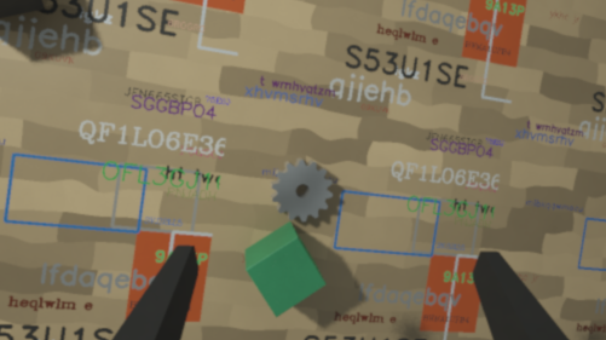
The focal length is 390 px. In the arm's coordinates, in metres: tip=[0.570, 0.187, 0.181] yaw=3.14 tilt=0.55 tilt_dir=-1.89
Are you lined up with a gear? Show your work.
Gear: at (311, 194)
Where the gripper would land: (292, 192)
Gap right in the image ≈ 0.013 m
Gap up in the image ≈ -0.001 m
Image right, in the arm's axes = (cos(yaw), sin(yaw)) = (cos(3.14), sin(3.14)) = (-1.000, 0.002)
Image up, in the arm's axes = (-sin(yaw), cos(yaw)) = (-0.002, -1.000)
Move = gap right × image right + gap up × image up = 0.013 × (-1.000, 0.002) + (-0.001) × (-0.002, -1.000) = (-0.013, 0.001) m
Target = tip + move = (0.570, 0.187) + (-0.013, 0.001) = (0.557, 0.188) m
Distance to move = √((-0.013)² + 0.001²) = 0.013 m
Lined up (within 0.02 m)? 0.013 < 0.02, so yes
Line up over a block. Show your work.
Block: at (283, 269)
Where the gripper would land: (292, 192)
Gap right in the image ≈ -0.008 m
Gap up in the image ≈ -0.041 m
Image right, in the arm's axes = (cos(yaw), sin(yaw)) = (cos(3.14), sin(3.14)) = (-1.000, 0.002)
Image up, in the arm's axes = (-sin(yaw), cos(yaw)) = (-0.002, -1.000)
Move = gap right × image right + gap up × image up = -0.008 × (-1.000, 0.002) + (-0.041) × (-0.002, -1.000) = (0.008, 0.041) m
Target = tip + move = (0.570, 0.187) + (0.008, 0.041) = (0.578, 0.228) m
Distance to move = √(0.008² + 0.041²) = 0.042 m
Lined up before the move (within 0.02 m)? 0.042 ≥ 0.02, so no
